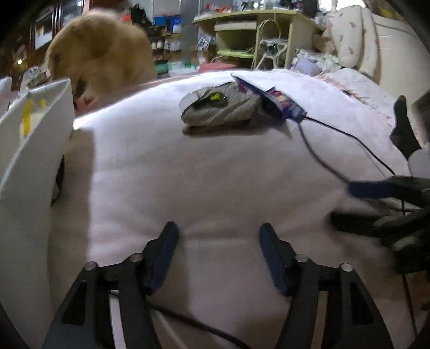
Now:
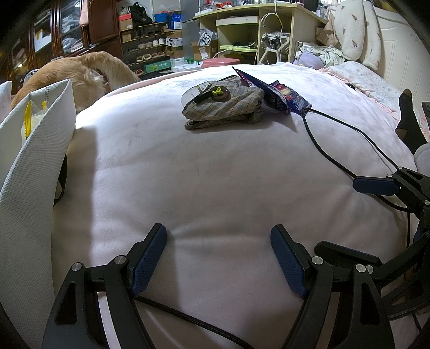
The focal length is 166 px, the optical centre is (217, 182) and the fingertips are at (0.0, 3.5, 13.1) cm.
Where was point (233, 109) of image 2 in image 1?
[231, 115]
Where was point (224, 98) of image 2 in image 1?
[221, 104]
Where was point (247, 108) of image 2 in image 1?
[244, 115]
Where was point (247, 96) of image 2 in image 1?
[244, 103]
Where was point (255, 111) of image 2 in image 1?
[251, 117]
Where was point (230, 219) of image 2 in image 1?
[227, 223]
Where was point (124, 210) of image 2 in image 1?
[122, 212]
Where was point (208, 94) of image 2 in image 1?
[207, 100]
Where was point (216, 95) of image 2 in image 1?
[214, 101]
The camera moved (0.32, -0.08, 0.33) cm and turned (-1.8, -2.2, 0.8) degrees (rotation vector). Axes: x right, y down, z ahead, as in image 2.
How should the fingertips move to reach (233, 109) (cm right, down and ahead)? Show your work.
Same point in image 1: (231, 115)
Lens distortion: small
Corrected for the turn = (231, 115) rotated by (1.8, 2.2, -0.8) degrees = (237, 108)
Shift in x = 237 - 233 = 4 px, too small to triangulate
Depth: about 16.1 cm
Right of the camera: about 1.7 cm
Down from the camera: about -7.6 cm
Offset = (right, down, depth) - fingertips = (1.7, -7.6, 16.1) - (0.0, 3.5, 13.1) = (1.7, -11.1, 3.0) cm
If I closed now, would that point be between the fingertips? no
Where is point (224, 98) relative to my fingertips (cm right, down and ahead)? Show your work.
Same point in image 1: (221, 104)
Lens distortion: small
Corrected for the turn = (221, 104) rotated by (1.8, 2.2, -0.8) degrees = (226, 97)
Shift in x = 226 - 224 = 2 px, too small to triangulate
Depth: about 16.0 cm
Right of the camera: about 0.7 cm
Down from the camera: about -9.0 cm
Offset = (right, down, depth) - fingertips = (0.7, -9.0, 16.0) - (0.0, 3.5, 13.1) = (0.7, -12.5, 2.9) cm
If I closed now, would that point be between the fingertips? no
